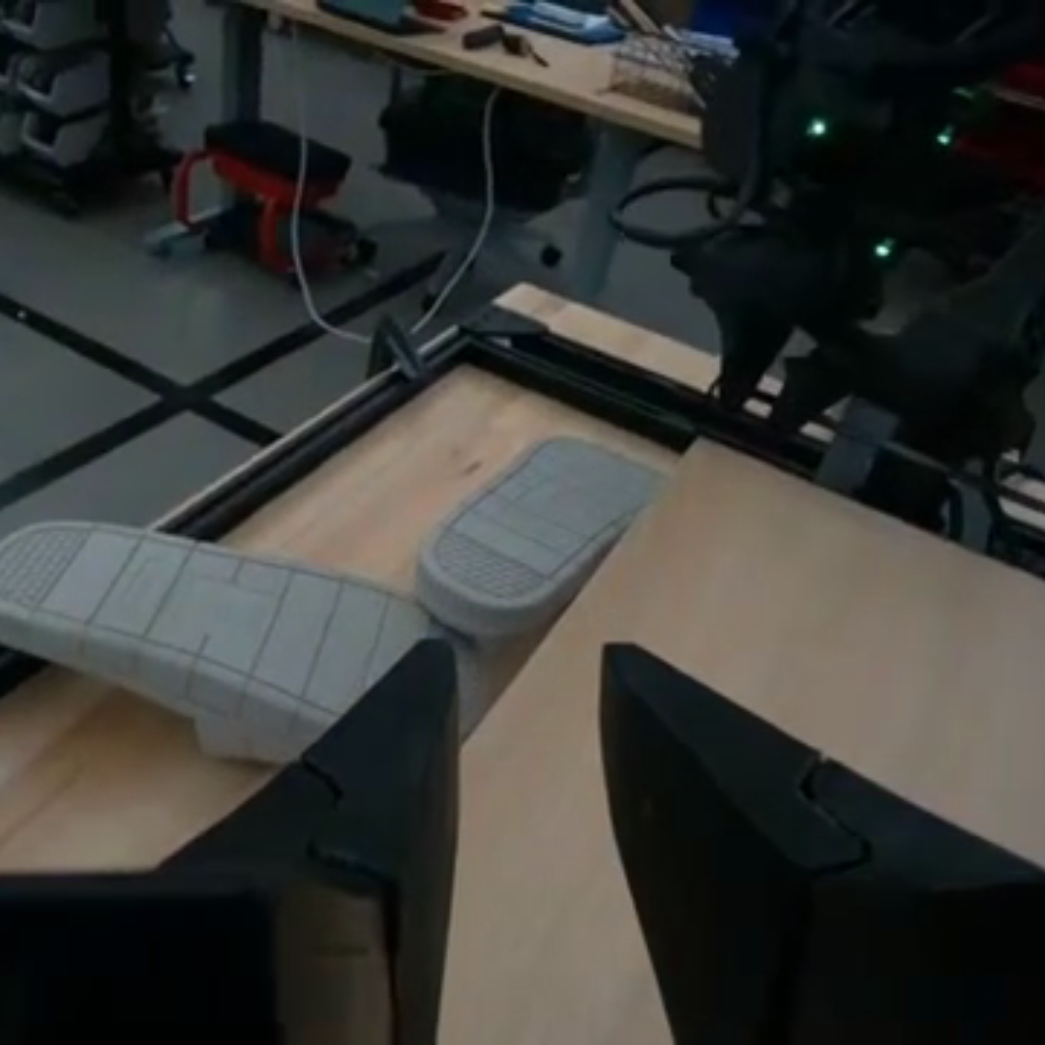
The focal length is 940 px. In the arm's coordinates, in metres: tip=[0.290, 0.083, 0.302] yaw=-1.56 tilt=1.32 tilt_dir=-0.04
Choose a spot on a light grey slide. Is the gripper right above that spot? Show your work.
Light grey slide: pixel (512, 552)
Going straight down, the gripper lands: below the picture
Error right in the picture ≈ 0.065 m
Error up in the picture ≈ 0.328 m
Picture right, in the arm's axes = (cos(yaw), sin(yaw)) = (cos(-1.56), sin(-1.56)) = (0.011, -1.000)
Picture up, in the arm's axes = (-sin(yaw), cos(yaw)) = (1.000, 0.011)
Move = error right · picture right + error up · picture up = 0.065 · (0.011, -1.000) + 0.328 · (1.000, 0.011) = (0.329, -0.061) m
Target = tip + move = (0.290, 0.083) + (0.329, -0.061) = (0.619, 0.022) m
Distance to move = √(0.329² + (-0.061)²) = 0.335 m
Lined up (within 0.02 m)? 0.335 ≥ 0.02, so no
